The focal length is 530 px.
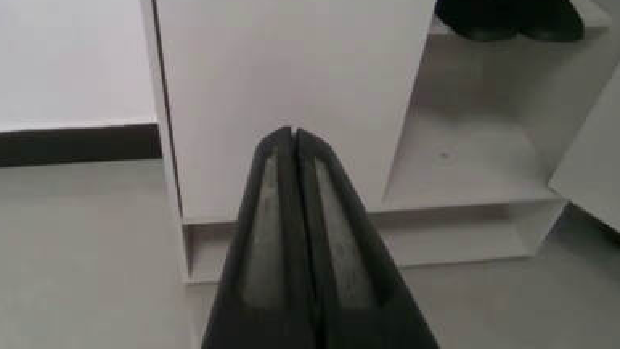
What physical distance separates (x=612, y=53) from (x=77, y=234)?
2.161ft

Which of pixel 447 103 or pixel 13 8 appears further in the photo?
pixel 447 103

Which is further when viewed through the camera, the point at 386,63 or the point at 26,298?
the point at 26,298

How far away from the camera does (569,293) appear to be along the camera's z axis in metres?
0.728

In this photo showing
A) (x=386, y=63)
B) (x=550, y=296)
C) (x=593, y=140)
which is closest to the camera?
(x=386, y=63)

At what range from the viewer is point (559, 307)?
711 mm

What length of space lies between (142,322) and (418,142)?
41.1 centimetres

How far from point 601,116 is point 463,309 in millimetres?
283

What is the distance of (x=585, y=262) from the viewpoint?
761 mm

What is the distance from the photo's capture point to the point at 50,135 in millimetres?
704

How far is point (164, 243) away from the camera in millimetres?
684

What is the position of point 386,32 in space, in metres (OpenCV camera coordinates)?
(0.061, -0.118, 0.441)

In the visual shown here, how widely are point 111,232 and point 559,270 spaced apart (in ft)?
2.013

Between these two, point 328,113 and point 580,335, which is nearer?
point 328,113

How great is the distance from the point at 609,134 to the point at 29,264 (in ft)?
2.263

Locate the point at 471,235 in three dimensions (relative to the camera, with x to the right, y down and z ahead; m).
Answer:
(0.220, 0.084, 0.755)

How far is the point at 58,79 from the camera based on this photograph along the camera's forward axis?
2.167 ft

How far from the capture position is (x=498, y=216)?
0.780m

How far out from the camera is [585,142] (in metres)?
0.586

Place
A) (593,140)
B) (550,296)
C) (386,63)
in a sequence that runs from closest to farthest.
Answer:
(386,63)
(593,140)
(550,296)

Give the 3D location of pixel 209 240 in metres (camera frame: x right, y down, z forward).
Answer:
(-0.136, 0.086, 0.678)

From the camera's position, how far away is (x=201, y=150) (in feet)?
1.585

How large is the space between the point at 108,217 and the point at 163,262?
0.354 ft
